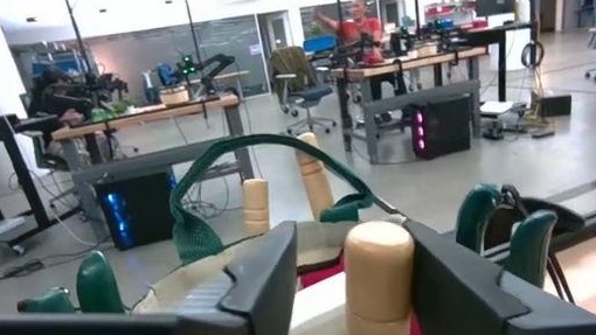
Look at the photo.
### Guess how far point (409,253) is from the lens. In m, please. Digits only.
0.089

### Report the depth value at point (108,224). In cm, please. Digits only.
256.3

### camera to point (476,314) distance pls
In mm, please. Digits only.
65

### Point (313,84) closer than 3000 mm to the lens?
No

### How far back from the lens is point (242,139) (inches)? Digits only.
9.6

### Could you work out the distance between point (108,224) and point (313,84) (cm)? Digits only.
304.3

